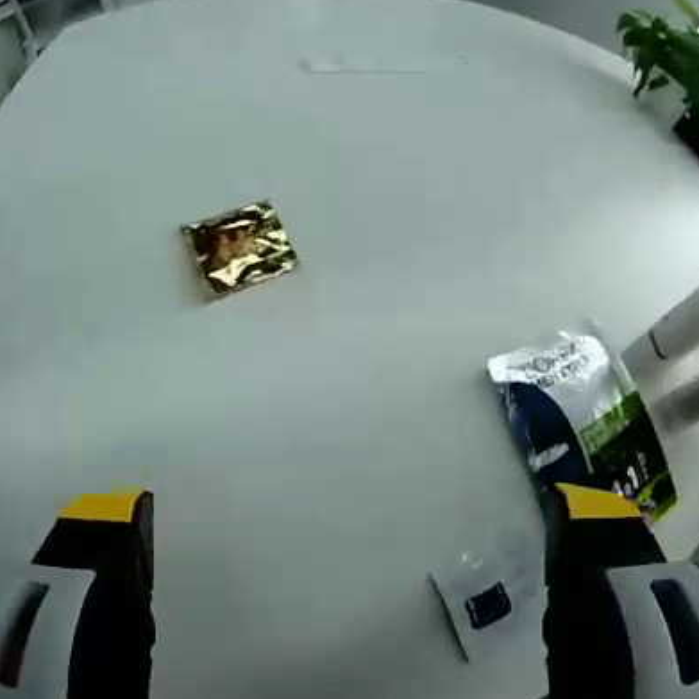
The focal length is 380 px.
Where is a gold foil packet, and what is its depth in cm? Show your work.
Pixel: (242, 249)
Endpoints: (197, 263), (285, 231)
Size in the image = sqrt((285 - 197)**2 + (263 - 231)**2) = 94 px
True size ~ 5.9 cm
Depth = focal length * true size / size in the image = 380 * 5.9 / 94 = 23.9 cm
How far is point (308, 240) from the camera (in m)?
0.236
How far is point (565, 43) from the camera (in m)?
0.746
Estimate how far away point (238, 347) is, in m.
0.196
